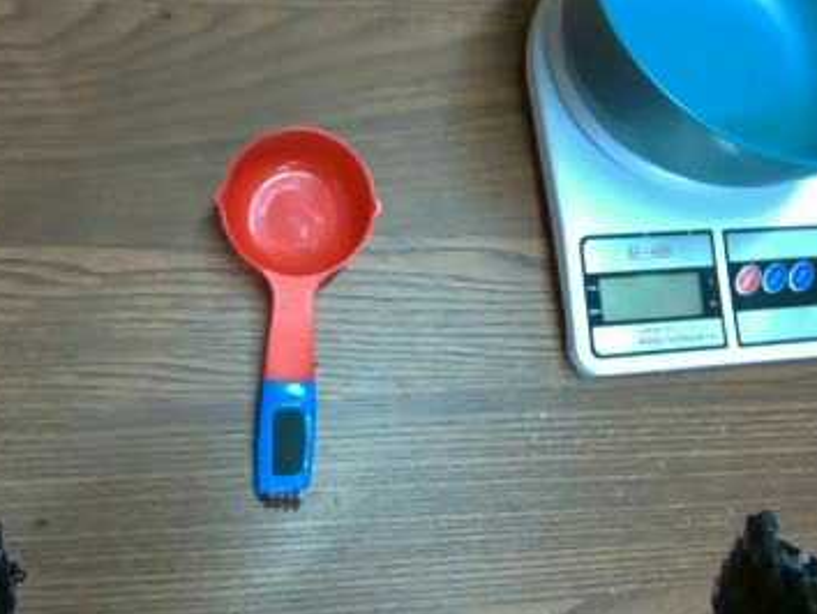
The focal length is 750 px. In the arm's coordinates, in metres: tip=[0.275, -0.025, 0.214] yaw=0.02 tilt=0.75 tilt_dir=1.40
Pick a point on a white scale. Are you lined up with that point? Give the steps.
White scale: at (709, 273)
Where the gripper would land if lowered vertically: (277, 529)
Gap right in the picture: about 0.192 m
Gap up in the picture: about 0.114 m
Picture right, in the arm's axes = (cos(yaw), sin(yaw)) = (cos(0.02), sin(0.02)) = (1.000, 0.020)
Picture up, in the arm's axes = (-sin(yaw), cos(yaw)) = (-0.020, 1.000)
Move = gap right * picture right + gap up * picture up = 0.192 * (1.000, 0.020) + 0.114 * (-0.020, 1.000) = (0.190, 0.118) m
Target = tip + move = (0.275, -0.025) + (0.190, 0.118) = (0.465, 0.093) m
Length of the move = sqrt(0.190^2 + 0.118^2) = 0.224 m
Lined up (within 0.02 m)? 0.224 >= 0.02, so no
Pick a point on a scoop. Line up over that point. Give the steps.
Scoop: at (298, 204)
Where the gripper would land if lowered vertically: (277, 529)
Gap right in the picture: about 0.003 m
Gap up in the picture: about 0.137 m
Picture right, in the arm's axes = (cos(yaw), sin(yaw)) = (cos(0.02), sin(0.02)) = (1.000, 0.020)
Picture up, in the arm's axes = (-sin(yaw), cos(yaw)) = (-0.020, 1.000)
Move = gap right * picture right + gap up * picture up = 0.003 * (1.000, 0.020) + 0.137 * (-0.020, 1.000) = (0.000, 0.137) m
Target = tip + move = (0.275, -0.025) + (0.000, 0.137) = (0.275, 0.112) m
Length of the move = sqrt(0.000^2 + 0.137^2) = 0.137 m
Lined up already (within 0.02 m)? 0.137 >= 0.02, so no
